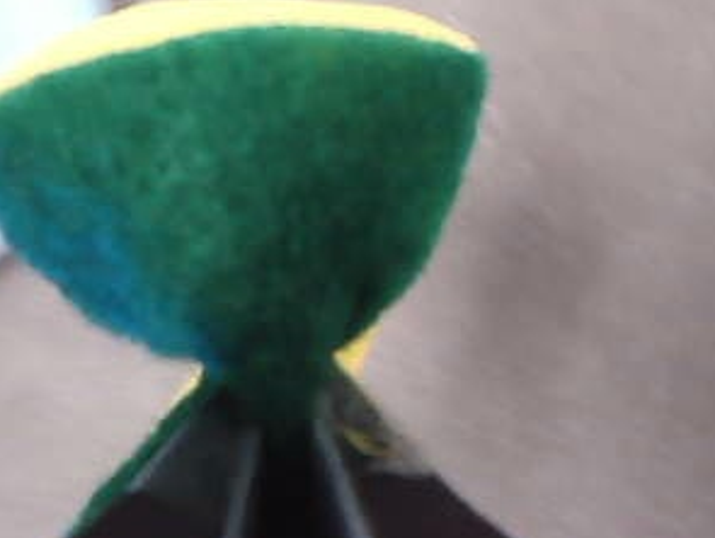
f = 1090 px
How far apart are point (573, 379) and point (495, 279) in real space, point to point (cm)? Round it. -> Looks like 4 cm.
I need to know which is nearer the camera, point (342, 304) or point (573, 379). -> It looks like point (342, 304) is nearer.
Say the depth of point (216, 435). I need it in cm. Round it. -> Looks like 11 cm.
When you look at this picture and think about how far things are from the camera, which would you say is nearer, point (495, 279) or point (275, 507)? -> Point (275, 507) is the nearer one.
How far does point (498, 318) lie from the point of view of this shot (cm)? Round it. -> About 37 cm from the camera.
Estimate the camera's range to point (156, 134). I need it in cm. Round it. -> The depth is 12 cm.
